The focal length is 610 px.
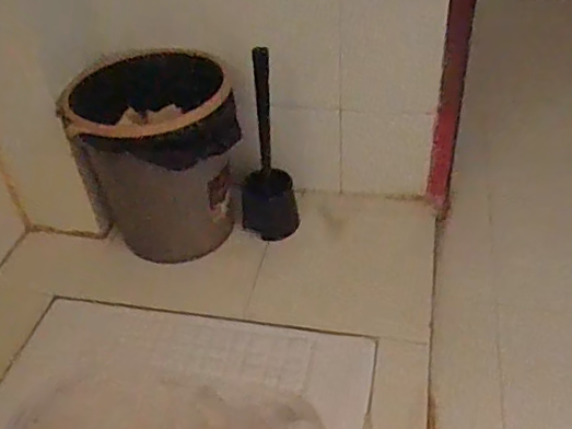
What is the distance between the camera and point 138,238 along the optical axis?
1152 mm

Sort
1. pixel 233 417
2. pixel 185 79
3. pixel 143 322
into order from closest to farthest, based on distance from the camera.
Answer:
pixel 233 417 → pixel 143 322 → pixel 185 79

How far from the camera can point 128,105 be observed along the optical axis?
3.563 feet

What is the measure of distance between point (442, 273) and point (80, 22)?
792 millimetres

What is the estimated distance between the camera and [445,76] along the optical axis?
1033 millimetres

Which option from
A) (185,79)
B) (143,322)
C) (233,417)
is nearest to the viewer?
(233,417)

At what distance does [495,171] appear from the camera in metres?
1.395

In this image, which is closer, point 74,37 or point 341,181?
point 74,37

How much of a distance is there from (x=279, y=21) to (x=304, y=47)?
0.066m

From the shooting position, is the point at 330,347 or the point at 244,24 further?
the point at 244,24

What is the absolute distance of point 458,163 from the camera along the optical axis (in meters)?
1.407

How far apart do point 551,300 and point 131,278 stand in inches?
29.58

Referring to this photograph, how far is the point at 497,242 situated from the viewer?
3.968 ft

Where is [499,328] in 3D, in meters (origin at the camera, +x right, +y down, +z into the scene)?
(0.359, 0.192, 1.033)

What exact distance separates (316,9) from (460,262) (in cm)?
53.7

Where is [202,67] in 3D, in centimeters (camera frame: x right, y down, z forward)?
(-15.5, -27.3, 113.2)

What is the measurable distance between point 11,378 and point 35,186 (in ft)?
1.285

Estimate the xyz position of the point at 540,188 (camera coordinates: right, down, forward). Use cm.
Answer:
(56.2, -5.7, 135.5)

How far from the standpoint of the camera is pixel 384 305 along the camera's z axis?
1.024 m

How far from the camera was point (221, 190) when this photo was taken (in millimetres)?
1085

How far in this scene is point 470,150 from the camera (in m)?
1.438

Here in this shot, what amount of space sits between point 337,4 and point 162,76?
33.5cm
